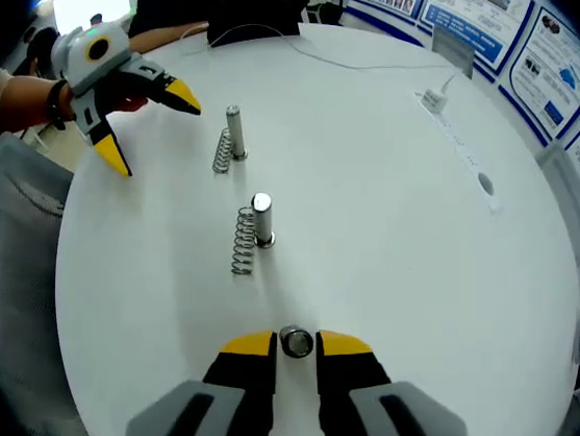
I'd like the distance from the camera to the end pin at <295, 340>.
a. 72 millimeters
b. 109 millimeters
b.
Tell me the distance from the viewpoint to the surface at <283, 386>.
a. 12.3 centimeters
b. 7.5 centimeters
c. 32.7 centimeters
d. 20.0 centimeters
a.
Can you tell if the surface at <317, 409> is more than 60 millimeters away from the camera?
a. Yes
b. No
a.
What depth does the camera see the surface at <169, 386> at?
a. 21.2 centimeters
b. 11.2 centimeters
b.
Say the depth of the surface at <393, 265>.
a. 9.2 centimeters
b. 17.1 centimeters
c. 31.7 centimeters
b.
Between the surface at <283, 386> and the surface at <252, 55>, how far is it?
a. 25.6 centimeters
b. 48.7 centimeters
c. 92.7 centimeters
b.
